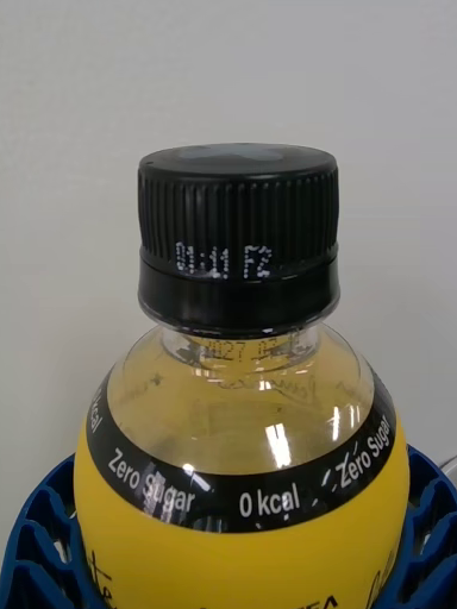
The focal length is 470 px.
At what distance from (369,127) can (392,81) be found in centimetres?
2.3

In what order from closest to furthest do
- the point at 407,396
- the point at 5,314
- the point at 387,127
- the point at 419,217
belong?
1. the point at 5,314
2. the point at 387,127
3. the point at 419,217
4. the point at 407,396

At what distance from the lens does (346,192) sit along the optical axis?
21.1 cm

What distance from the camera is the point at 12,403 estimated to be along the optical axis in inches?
7.53

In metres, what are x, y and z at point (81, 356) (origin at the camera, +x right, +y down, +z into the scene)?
(-0.060, 0.021, 0.195)

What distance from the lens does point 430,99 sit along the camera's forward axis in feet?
0.682

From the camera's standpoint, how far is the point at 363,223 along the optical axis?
22.0 centimetres

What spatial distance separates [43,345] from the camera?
0.620 ft

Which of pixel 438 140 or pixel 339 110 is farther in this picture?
pixel 438 140

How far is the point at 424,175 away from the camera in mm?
221

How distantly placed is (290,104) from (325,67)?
0.022 m

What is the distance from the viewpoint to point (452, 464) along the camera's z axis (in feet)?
1.081

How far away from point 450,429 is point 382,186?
0.192m

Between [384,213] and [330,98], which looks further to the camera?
[384,213]

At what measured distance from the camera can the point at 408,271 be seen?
0.790ft

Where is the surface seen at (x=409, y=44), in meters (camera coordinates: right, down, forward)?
(0.081, -0.116, 0.198)

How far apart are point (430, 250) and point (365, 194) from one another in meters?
0.054

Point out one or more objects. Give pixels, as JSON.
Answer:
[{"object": "bottle", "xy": [243, 489]}]
